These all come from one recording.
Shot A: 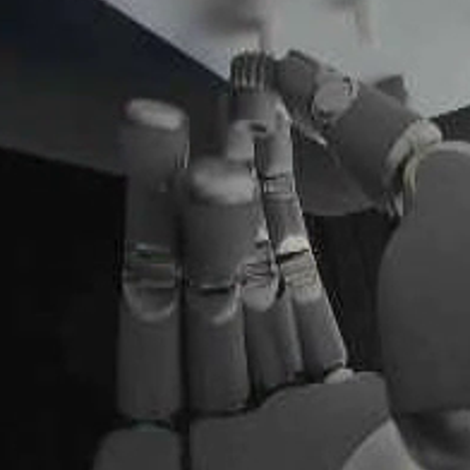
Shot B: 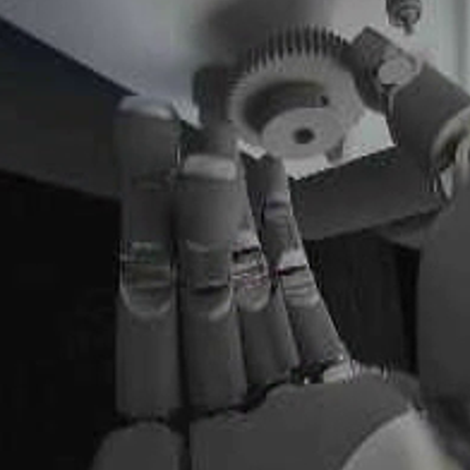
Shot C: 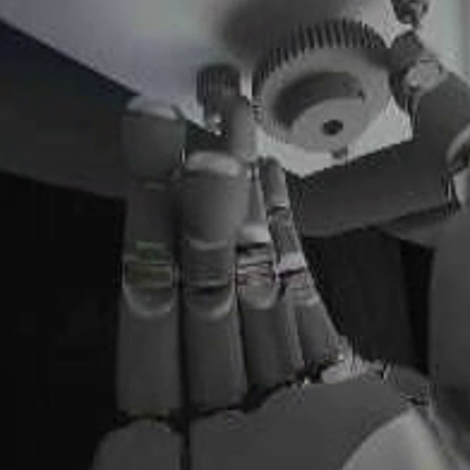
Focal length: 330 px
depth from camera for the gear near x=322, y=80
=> Around 5 inches
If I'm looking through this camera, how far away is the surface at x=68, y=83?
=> Around 6 inches
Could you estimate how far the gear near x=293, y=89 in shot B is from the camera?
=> Around 5 inches
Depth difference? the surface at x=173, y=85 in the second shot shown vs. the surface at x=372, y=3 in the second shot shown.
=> Around 2 inches
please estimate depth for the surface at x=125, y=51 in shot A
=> Around 5 inches
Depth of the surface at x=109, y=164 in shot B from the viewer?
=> Around 10 inches
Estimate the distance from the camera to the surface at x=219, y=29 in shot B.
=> Around 5 inches
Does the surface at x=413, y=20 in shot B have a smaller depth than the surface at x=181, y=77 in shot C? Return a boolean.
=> True
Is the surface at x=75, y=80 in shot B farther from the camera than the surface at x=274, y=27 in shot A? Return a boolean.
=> True
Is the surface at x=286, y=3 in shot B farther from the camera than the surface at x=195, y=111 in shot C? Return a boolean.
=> False
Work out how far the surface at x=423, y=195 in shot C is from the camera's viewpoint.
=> Around 17 inches
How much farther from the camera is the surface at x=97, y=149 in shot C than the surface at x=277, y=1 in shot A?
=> 5 inches
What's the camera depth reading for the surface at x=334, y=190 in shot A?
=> Around 16 inches
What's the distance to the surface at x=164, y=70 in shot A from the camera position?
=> Around 6 inches
